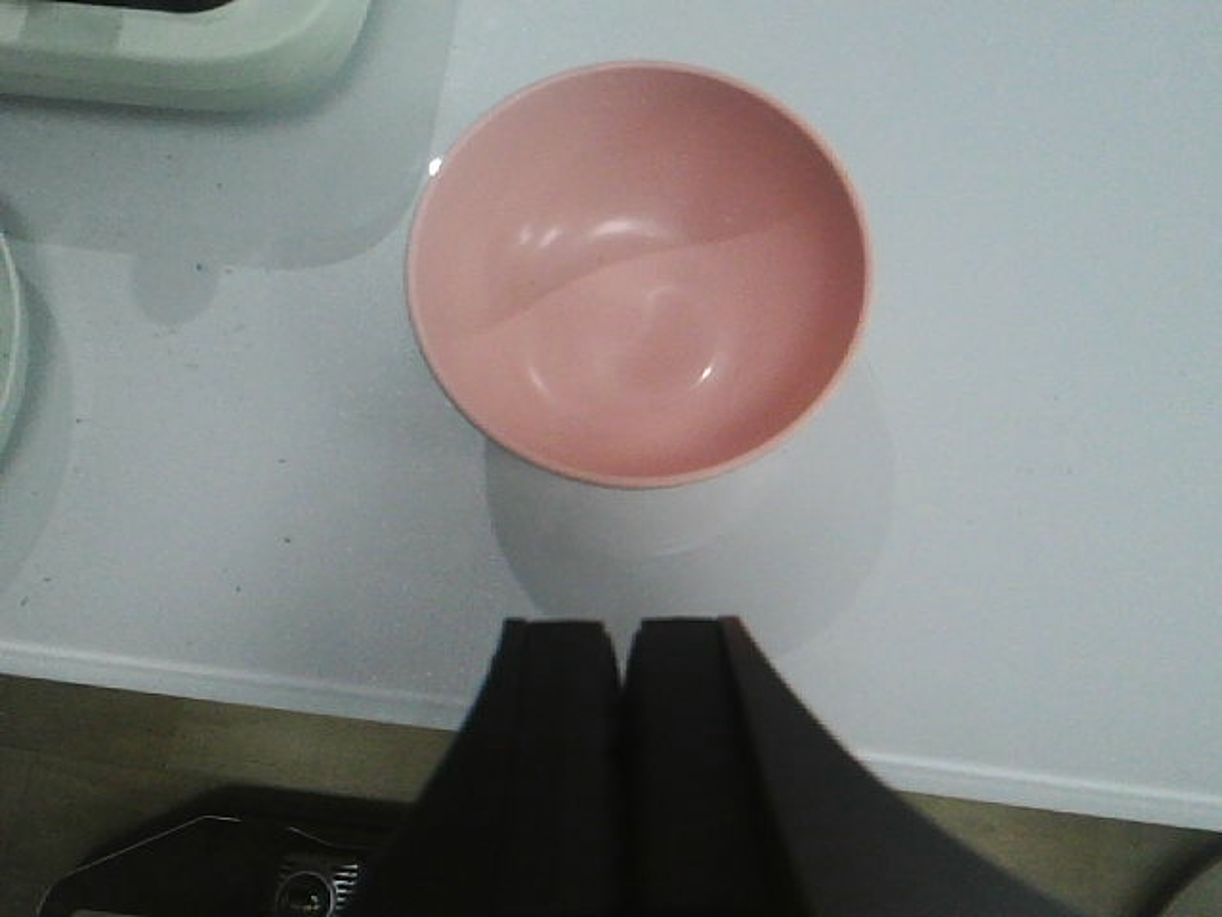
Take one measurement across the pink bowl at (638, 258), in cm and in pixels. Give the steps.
Actual size ≈ 13.4 cm
Edges: (407, 275), (867, 275)
Size in pixels = 867 − 407 = 460 px
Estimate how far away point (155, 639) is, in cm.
30.3
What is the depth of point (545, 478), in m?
0.317
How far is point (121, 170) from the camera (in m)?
0.352
